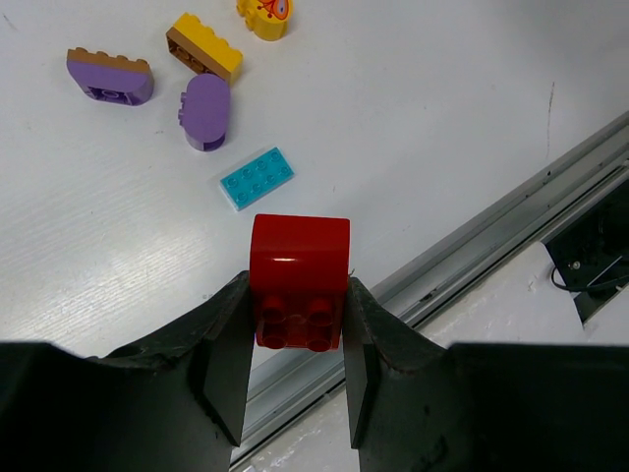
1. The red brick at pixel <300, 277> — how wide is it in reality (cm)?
Around 3.2 cm, I'd say.
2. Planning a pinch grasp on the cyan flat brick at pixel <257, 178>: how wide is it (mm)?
Maybe 33 mm.
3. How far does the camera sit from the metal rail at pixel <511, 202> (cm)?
Depth: 46.5 cm.
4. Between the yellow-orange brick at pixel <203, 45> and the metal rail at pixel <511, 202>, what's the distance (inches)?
15.0 in
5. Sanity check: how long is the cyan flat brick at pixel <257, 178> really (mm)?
Probably 64 mm.
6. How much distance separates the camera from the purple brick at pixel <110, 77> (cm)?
Roughly 32.2 cm.
